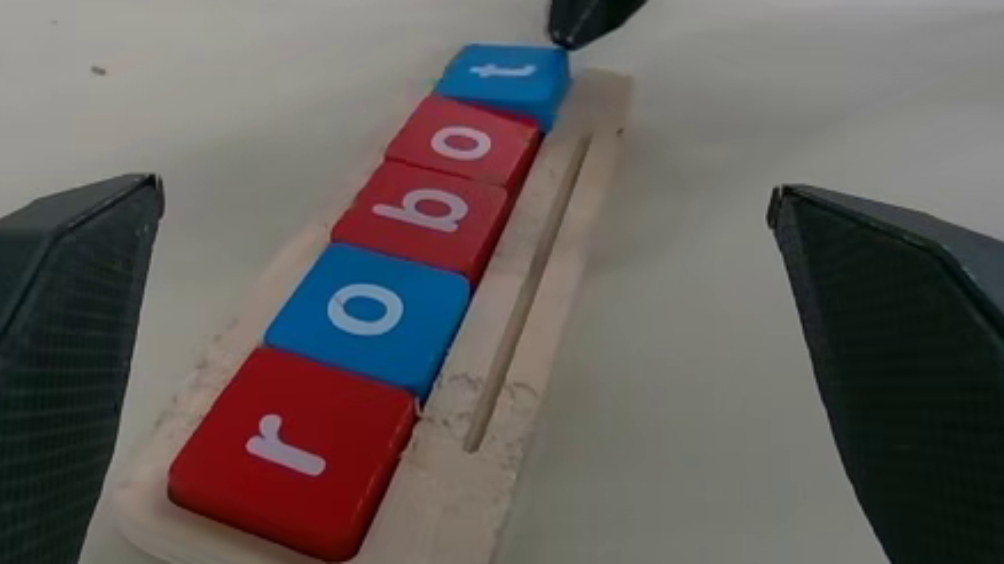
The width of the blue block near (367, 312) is 30 millimetres.
